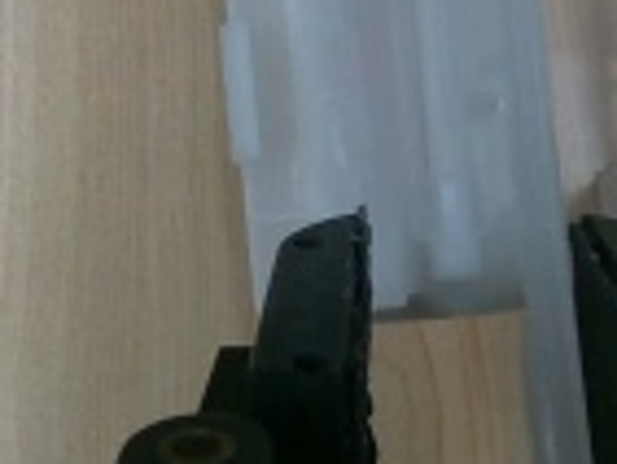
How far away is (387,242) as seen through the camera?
98 mm

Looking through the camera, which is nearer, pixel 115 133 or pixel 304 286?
pixel 304 286

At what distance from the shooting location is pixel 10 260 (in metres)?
0.19

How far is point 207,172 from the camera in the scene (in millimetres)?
188

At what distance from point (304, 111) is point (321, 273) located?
4.5 cm

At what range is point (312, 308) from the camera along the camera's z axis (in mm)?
84

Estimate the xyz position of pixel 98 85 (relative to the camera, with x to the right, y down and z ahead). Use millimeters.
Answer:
(-41, -29, 192)

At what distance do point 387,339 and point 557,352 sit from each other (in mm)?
105

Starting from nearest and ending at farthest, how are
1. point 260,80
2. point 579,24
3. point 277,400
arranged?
point 277,400 < point 260,80 < point 579,24

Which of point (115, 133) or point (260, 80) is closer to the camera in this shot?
point (260, 80)

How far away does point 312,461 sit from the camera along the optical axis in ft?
0.24

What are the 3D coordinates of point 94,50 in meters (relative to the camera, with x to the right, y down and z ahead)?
(-0.042, -0.036, 0.193)

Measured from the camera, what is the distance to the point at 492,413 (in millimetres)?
177

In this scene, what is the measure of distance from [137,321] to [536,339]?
0.402 ft

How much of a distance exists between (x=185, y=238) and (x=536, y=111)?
11.1 centimetres

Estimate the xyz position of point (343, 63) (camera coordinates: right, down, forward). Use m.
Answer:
(0.005, -0.022, 0.126)

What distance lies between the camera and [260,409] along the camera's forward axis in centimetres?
7.5

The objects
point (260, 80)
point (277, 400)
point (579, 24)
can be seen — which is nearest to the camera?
point (277, 400)

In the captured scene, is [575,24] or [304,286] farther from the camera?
[575,24]

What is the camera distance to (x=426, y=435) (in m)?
0.18

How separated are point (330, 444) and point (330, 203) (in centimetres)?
4.4

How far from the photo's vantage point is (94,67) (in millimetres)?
193

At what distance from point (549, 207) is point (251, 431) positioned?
0.03 m
